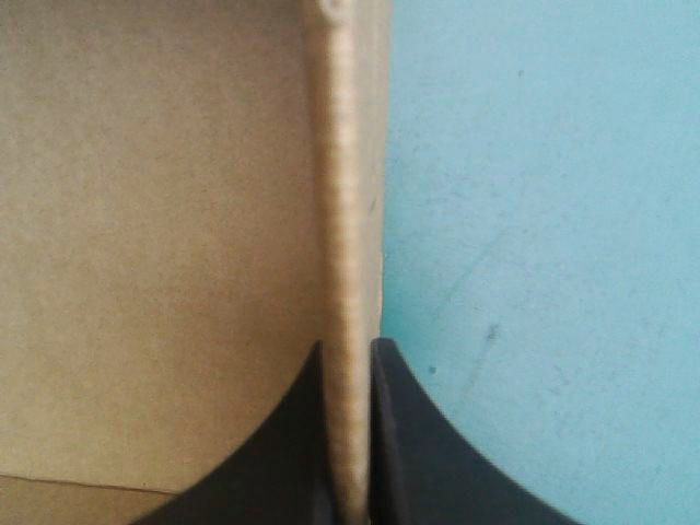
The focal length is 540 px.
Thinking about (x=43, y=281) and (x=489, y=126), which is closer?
(x=43, y=281)

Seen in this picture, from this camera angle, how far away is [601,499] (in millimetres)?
289

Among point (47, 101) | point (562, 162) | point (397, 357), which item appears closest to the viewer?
point (397, 357)

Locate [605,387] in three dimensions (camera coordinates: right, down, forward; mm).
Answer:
(137, 80, 291)

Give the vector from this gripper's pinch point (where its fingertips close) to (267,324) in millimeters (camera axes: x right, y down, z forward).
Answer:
(-26, -6, 42)

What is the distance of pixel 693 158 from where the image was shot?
294 millimetres

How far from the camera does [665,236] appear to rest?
0.961 feet

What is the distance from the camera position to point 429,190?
29.8 centimetres

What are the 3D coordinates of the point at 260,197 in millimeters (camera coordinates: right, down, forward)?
(-25, -11, 152)

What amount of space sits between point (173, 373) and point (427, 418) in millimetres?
105

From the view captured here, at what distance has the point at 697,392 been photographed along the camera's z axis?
0.949ft

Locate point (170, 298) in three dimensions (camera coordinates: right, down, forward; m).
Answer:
(-0.053, 0.018, 0.161)

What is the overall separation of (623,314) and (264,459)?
0.888ft

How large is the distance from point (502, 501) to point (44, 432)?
163mm

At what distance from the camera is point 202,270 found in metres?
0.158

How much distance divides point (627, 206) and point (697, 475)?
14.7cm

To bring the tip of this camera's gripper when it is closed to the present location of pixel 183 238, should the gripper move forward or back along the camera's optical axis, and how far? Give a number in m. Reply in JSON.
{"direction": "forward", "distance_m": 0.033}

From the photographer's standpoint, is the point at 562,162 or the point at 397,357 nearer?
the point at 397,357

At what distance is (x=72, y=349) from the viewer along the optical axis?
167 millimetres

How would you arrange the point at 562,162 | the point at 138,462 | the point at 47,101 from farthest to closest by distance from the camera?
the point at 562,162, the point at 138,462, the point at 47,101

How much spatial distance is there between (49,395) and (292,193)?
10.2cm

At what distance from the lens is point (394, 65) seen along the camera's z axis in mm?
299

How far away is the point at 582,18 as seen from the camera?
297mm

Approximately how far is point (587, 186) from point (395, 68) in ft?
0.404

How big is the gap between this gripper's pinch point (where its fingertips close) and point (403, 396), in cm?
3.1

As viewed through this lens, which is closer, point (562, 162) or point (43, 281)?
point (43, 281)

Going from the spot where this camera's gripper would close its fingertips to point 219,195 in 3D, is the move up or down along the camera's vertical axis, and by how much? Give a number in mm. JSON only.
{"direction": "up", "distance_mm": 44}
